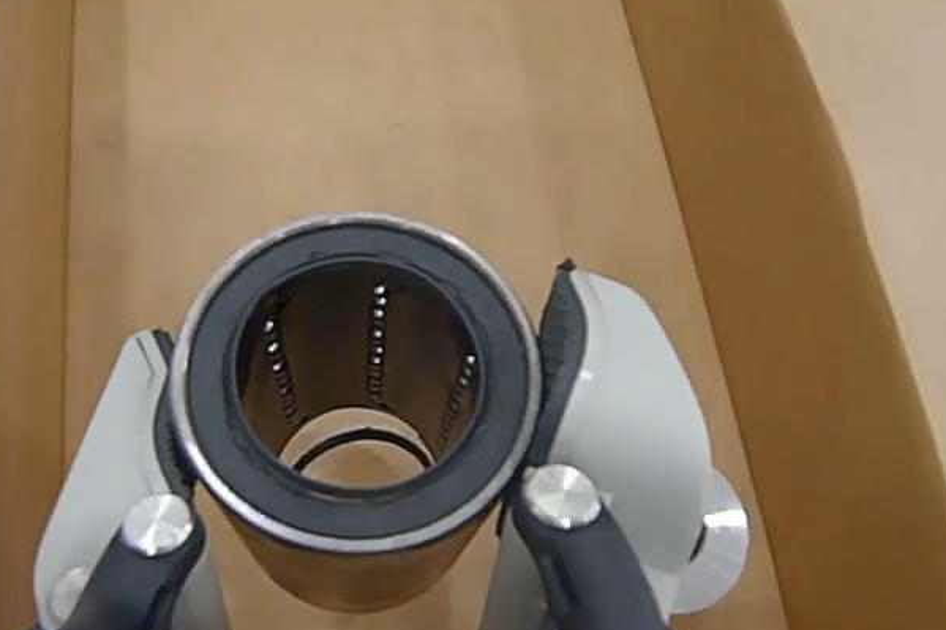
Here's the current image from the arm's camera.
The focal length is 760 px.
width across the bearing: 5 centimeters
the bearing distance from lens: 10 centimeters
